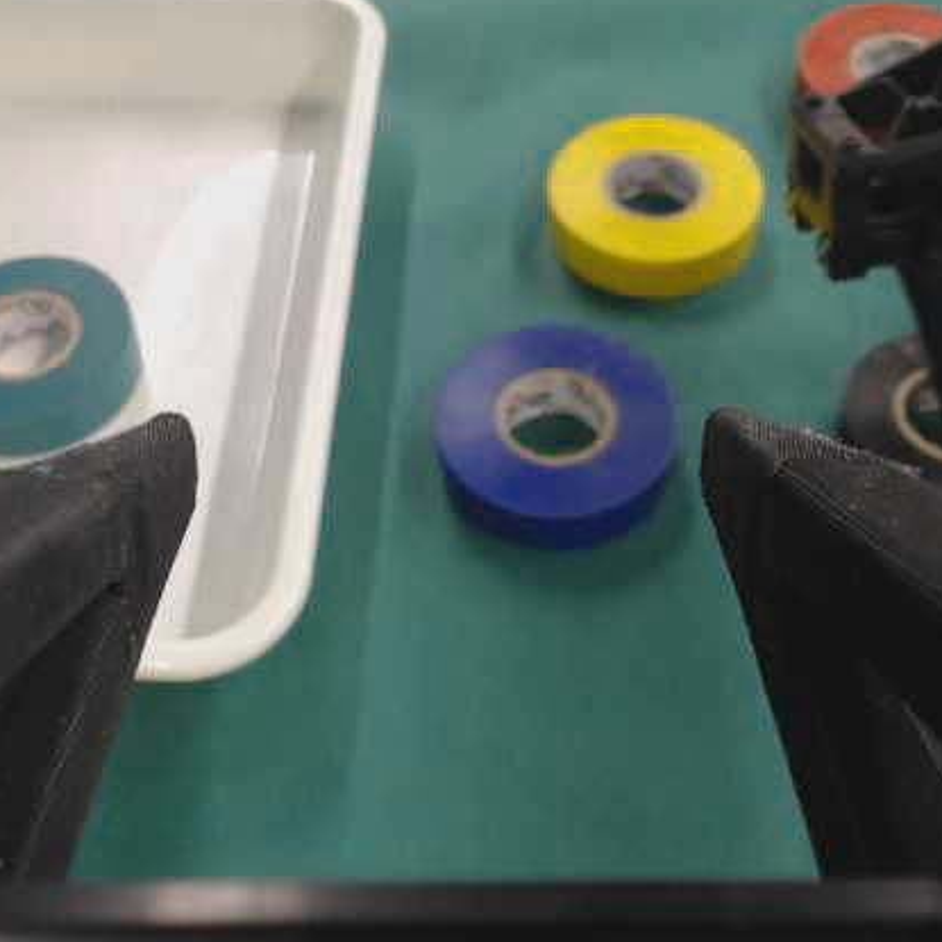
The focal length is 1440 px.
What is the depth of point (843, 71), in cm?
54.4
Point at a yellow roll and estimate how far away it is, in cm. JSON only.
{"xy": [657, 198], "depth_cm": 52.5}
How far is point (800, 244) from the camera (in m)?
0.512
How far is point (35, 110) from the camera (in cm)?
57.4
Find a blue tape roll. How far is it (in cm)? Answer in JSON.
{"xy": [545, 500], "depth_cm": 42.7}
